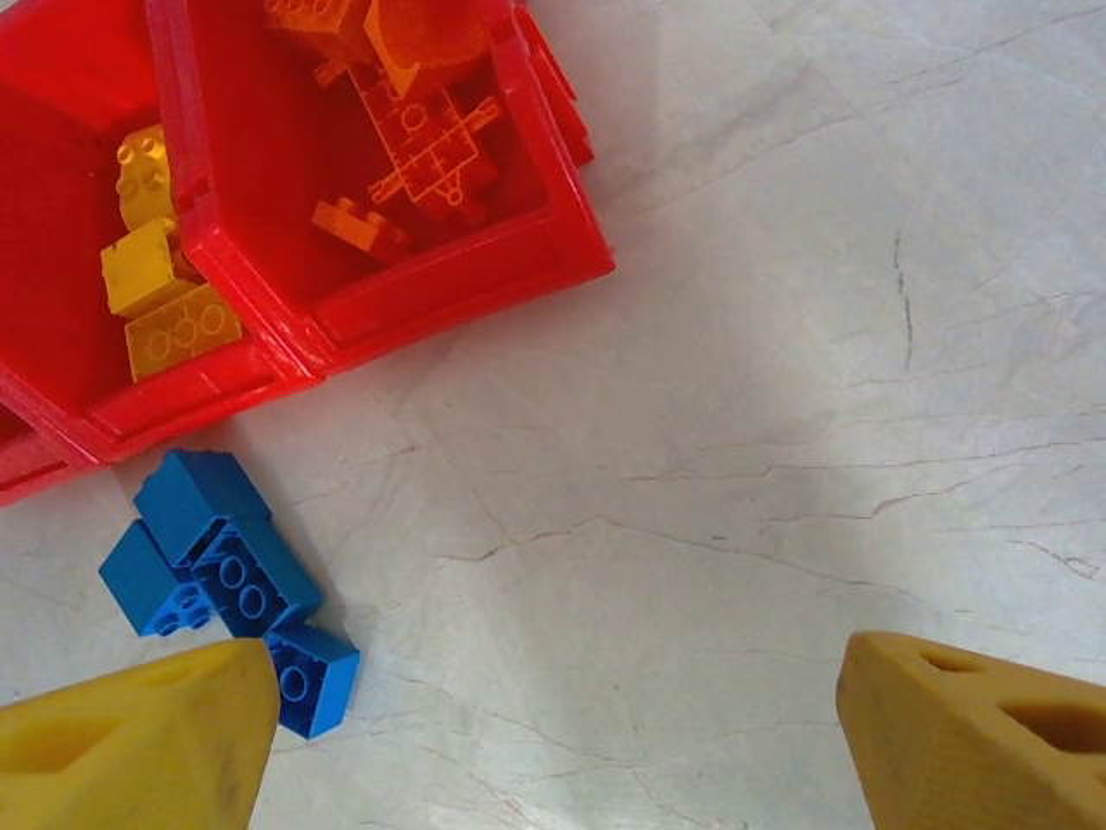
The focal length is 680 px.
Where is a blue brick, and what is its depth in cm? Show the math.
Position in the image: (317, 664)
Edge pixels: (308, 624), (328, 730)
Span in pixels = sqrt((328 - 308)^2 + (730 - 624)^2) = 108 px
True span ≈ 4.2 cm
Distance from the camera = focal length * true span / span in pixels = 680 * 4.2 / 108 = 26.4 cm
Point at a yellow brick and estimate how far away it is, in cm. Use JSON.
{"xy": [147, 272], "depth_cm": 28.4}
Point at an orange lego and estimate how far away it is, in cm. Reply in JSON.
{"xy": [432, 42], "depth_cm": 24.5}
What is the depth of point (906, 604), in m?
0.21
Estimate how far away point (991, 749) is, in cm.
6.3
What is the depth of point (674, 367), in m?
0.24
